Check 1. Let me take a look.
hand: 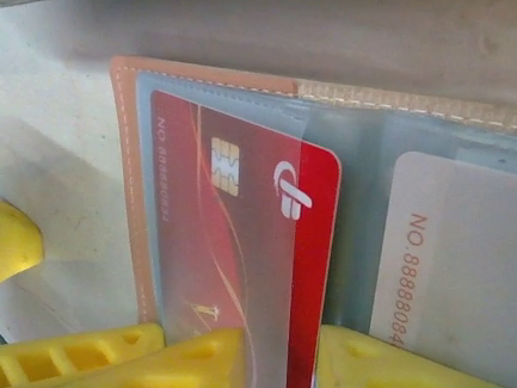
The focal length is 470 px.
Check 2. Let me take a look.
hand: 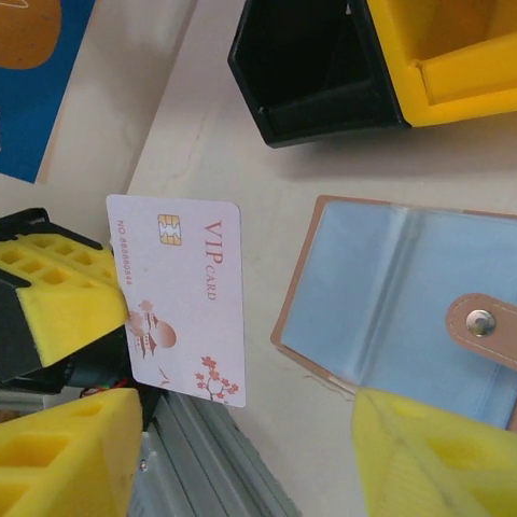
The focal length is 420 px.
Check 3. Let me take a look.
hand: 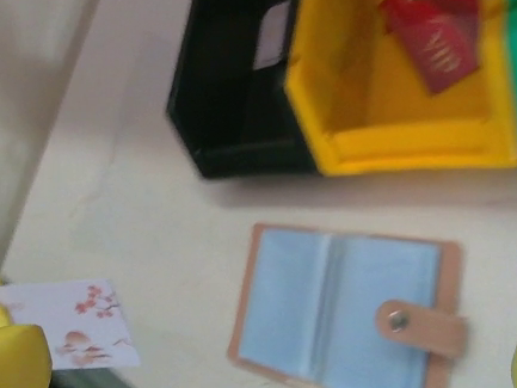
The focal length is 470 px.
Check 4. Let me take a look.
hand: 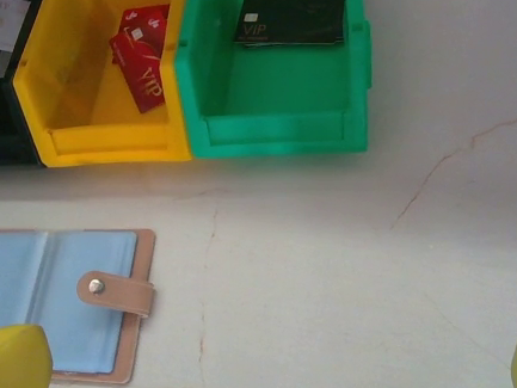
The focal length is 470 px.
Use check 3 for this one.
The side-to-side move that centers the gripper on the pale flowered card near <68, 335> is 10 cm to the left.
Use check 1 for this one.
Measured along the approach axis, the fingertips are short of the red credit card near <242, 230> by 2 cm.
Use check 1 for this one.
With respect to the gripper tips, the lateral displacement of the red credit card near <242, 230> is 1 cm to the left.
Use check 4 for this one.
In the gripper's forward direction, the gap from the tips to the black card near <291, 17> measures 33 cm.
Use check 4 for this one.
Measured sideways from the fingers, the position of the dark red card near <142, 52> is 12 cm to the left.
